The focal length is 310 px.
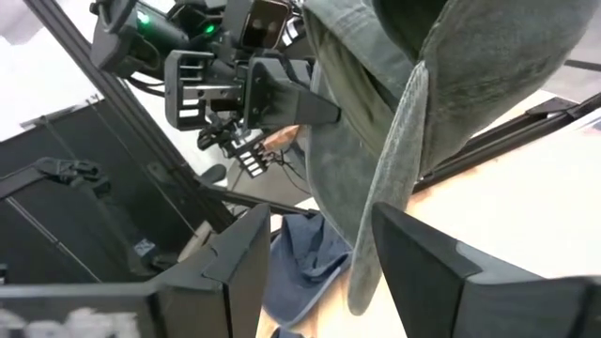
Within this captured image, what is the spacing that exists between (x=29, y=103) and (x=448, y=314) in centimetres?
415.0

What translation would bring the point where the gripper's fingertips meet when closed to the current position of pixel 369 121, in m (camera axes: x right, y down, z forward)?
(0.039, -0.050, 0.105)

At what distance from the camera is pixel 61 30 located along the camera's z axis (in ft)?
1.784

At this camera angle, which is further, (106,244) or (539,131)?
(106,244)

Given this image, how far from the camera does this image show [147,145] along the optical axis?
62.1 centimetres

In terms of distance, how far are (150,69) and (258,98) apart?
0.100 metres

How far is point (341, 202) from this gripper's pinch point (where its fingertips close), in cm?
14.7

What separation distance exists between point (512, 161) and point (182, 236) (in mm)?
3182

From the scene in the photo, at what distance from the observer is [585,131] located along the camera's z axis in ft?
1.672

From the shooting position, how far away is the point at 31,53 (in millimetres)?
3231

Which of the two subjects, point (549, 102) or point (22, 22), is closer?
point (549, 102)

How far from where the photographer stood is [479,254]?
0.069 m

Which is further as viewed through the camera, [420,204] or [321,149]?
[420,204]

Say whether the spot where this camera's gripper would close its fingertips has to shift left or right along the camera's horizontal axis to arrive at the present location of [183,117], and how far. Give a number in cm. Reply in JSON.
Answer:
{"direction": "left", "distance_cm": 9.7}

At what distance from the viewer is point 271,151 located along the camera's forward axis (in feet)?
6.061

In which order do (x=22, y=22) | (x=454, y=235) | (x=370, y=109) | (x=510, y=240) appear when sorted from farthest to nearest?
(x=22, y=22) → (x=454, y=235) → (x=510, y=240) → (x=370, y=109)

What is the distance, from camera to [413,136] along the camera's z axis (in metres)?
0.127

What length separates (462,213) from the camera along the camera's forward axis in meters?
0.514

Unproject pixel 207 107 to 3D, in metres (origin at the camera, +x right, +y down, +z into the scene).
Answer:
(-0.072, -0.046, 0.240)

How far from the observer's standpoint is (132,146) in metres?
3.026

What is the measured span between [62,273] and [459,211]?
270.9 cm

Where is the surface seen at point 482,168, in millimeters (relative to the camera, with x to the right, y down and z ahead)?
(348, 4, 576)

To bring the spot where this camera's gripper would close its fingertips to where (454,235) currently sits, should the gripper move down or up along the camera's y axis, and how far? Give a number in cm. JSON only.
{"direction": "down", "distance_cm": 9.2}

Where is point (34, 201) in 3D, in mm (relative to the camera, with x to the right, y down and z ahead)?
(-1930, 257, 2204)

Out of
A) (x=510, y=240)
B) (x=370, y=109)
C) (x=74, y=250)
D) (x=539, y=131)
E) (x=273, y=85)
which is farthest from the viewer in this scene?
(x=74, y=250)

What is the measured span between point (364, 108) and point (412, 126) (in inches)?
3.54

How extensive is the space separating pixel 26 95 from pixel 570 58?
16.108 feet
